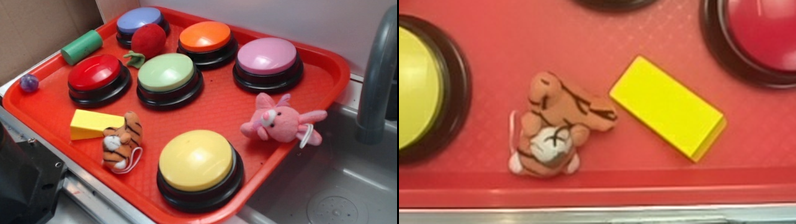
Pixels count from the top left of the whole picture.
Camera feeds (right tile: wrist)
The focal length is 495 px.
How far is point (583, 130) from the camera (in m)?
0.27
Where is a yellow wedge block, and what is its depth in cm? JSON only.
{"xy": [669, 108], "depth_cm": 27.6}
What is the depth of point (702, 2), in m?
0.29
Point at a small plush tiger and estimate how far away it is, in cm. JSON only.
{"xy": [552, 126], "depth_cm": 25.9}
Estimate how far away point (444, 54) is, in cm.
26.8
